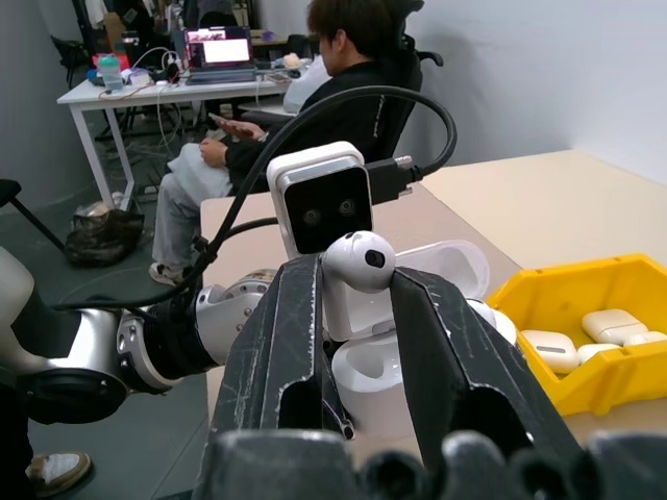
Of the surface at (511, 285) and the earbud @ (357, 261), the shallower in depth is the earbud @ (357, 261).
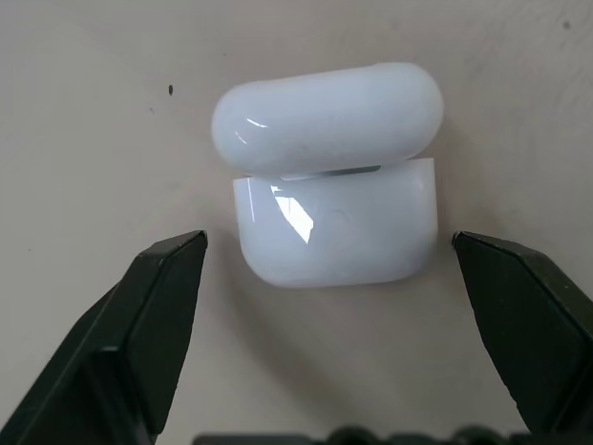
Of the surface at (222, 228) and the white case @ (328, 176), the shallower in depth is the white case @ (328, 176).
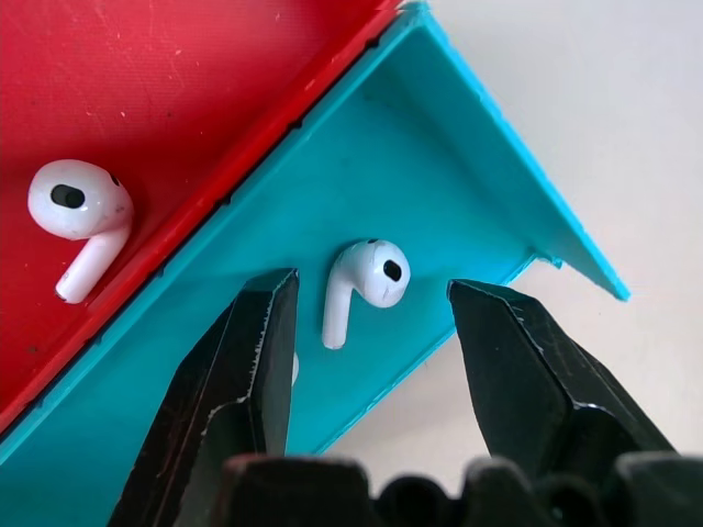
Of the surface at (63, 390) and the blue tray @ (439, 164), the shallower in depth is the surface at (63, 390).
